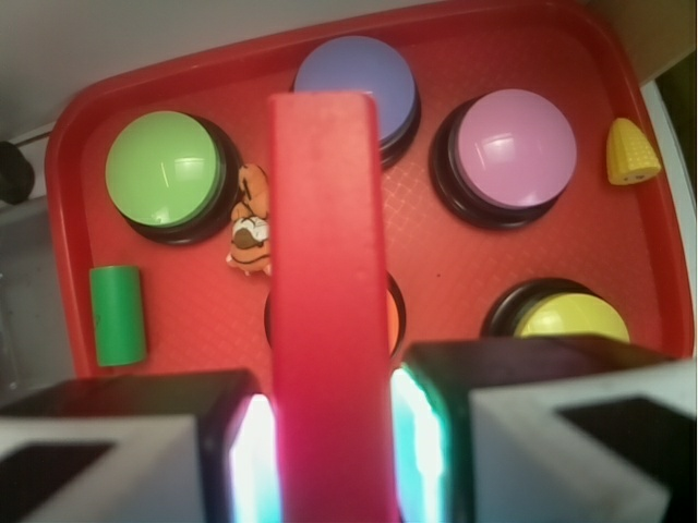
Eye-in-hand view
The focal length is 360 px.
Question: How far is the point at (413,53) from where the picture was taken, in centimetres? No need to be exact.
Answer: 24 cm

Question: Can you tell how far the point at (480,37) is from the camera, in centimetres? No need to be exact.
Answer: 24 cm

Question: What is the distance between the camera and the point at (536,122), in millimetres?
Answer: 201 mm

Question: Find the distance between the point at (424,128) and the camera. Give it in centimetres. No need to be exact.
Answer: 24 cm

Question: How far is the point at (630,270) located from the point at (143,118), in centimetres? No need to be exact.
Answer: 33 cm

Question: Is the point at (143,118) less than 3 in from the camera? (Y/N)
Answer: N

